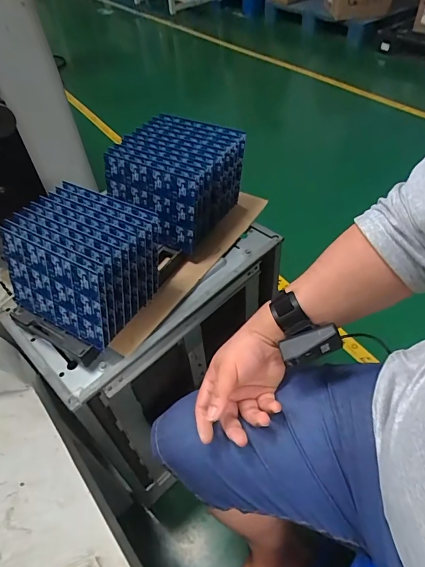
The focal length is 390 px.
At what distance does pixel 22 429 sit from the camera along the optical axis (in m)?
0.402

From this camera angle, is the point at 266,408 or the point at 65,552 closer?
the point at 65,552

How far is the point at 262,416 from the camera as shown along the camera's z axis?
17.38 inches

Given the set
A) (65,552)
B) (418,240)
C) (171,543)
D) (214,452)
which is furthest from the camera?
(171,543)

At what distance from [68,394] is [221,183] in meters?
0.424

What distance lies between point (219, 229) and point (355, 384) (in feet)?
1.263

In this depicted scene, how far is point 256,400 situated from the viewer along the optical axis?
0.485 meters

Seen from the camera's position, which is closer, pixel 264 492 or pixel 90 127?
pixel 264 492

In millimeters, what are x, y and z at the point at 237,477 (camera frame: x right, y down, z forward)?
(31, 244, 486)

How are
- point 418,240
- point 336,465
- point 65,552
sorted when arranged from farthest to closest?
point 336,465, point 418,240, point 65,552

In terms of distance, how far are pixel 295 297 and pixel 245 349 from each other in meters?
0.088

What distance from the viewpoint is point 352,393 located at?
0.461 meters

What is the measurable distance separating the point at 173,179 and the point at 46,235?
0.697 ft

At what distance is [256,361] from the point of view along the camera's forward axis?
45.9 centimetres

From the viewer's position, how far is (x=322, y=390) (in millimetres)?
481

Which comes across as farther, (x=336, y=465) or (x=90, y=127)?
(x=90, y=127)

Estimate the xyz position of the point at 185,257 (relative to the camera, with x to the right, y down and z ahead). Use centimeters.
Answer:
(-4.9, -4.7, 68.6)

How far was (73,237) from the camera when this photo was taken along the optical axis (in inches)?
20.96

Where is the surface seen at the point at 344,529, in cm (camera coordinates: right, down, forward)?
(15.1, 28.2, 44.4)

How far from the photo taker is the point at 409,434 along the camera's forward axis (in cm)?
32.2

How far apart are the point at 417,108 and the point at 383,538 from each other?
2.462 metres

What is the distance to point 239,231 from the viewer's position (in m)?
0.740

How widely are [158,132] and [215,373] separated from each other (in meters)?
0.471
